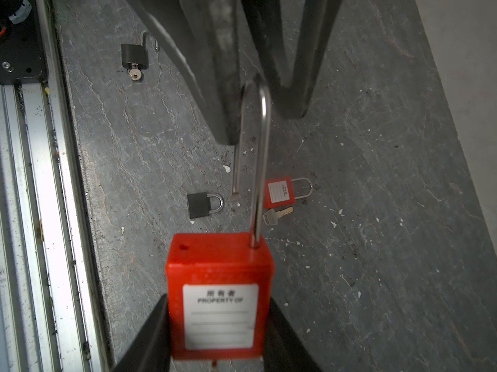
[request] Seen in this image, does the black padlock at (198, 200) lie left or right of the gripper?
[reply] left
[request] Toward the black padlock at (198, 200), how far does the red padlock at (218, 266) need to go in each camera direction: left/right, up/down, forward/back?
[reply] 2.7 cm left, 0.7 cm up, 21.7 cm forward
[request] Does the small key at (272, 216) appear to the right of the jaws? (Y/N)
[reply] Y
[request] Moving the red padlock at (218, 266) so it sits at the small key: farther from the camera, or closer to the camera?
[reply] farther
